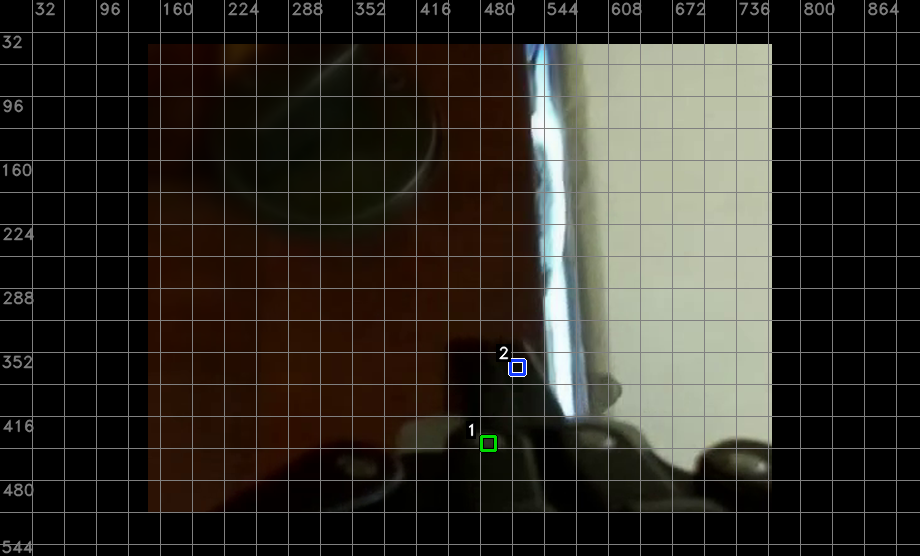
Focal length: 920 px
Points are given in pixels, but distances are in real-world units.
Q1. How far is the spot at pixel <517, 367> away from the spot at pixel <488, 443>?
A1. 3.1 cm

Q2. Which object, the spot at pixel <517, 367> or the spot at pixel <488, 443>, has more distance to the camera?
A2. the spot at pixel <517, 367>

